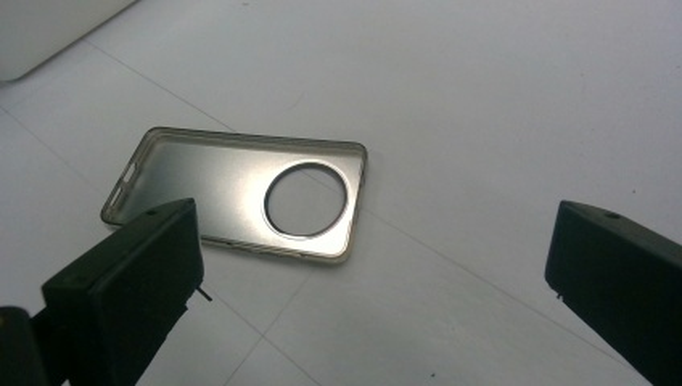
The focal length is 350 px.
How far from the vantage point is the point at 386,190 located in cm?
22.3

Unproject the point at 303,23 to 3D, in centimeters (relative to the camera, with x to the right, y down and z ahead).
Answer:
(-3.3, -15.2, 31.3)

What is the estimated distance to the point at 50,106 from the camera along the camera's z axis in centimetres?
29.4

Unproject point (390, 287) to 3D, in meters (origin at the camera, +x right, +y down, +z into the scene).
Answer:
(0.028, 0.052, 0.194)

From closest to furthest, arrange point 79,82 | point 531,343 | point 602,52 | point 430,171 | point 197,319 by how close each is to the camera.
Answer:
point 531,343 < point 197,319 < point 430,171 < point 602,52 < point 79,82

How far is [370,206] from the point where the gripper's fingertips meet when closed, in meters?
0.107

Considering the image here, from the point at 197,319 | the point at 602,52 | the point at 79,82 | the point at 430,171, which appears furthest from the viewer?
the point at 79,82

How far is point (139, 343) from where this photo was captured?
0.210ft

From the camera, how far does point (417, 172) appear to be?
0.227 metres

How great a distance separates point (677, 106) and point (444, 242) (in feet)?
0.614

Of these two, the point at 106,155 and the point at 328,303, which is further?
the point at 106,155

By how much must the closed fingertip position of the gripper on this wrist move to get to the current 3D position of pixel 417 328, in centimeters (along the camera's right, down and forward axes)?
(3.1, 6.5, 7.0)

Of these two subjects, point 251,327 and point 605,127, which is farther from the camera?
point 605,127

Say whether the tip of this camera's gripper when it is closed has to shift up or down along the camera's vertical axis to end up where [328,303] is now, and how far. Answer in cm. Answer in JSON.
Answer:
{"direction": "down", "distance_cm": 5.5}

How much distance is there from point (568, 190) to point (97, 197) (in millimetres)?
312

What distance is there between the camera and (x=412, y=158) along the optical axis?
233mm

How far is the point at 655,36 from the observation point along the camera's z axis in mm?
265

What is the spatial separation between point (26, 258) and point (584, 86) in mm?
398

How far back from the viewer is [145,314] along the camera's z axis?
0.216 feet

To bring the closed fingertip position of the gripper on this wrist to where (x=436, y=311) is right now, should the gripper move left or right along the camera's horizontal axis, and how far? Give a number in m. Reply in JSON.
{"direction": "right", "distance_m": 0.042}

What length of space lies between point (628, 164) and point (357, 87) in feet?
0.605

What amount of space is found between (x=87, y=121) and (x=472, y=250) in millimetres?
306

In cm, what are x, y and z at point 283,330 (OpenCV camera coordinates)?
(-3.1, 7.5, 18.9)

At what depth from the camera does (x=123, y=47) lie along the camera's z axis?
323 mm

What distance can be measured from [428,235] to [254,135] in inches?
5.39

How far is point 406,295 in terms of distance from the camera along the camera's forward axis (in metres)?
0.191

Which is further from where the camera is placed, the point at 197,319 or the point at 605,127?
the point at 605,127
